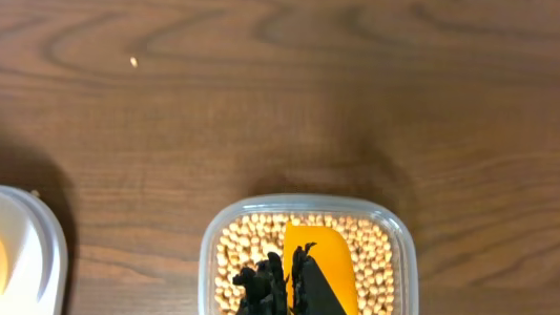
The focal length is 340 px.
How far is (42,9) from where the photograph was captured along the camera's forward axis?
1.278 feet

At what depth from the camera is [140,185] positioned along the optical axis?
0.342 m

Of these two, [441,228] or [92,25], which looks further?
[92,25]

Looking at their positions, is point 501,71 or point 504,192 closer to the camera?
point 504,192

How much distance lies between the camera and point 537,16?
35.4 centimetres

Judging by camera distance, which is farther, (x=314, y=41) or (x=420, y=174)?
(x=314, y=41)

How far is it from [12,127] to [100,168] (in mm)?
114

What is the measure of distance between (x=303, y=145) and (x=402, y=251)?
13.9 cm

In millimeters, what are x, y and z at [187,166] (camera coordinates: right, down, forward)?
(-93, 9, 343)

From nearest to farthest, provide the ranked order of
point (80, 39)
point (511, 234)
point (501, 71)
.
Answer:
point (511, 234) < point (501, 71) < point (80, 39)

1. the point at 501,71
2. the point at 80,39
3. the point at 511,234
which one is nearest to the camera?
the point at 511,234

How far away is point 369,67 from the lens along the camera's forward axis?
1.159 feet

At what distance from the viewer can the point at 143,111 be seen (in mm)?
357

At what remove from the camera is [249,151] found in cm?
34.3

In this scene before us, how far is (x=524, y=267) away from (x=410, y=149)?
0.146 metres

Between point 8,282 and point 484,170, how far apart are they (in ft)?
1.461

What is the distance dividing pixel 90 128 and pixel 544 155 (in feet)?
1.494

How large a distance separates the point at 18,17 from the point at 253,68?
0.283 metres

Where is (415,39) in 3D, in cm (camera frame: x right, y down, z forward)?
(14.1, -12.3, 35.6)

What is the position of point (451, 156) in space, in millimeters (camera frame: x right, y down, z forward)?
(166, 0, 330)

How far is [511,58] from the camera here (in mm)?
346

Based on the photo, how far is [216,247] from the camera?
26.3 cm

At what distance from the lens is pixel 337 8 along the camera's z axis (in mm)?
368
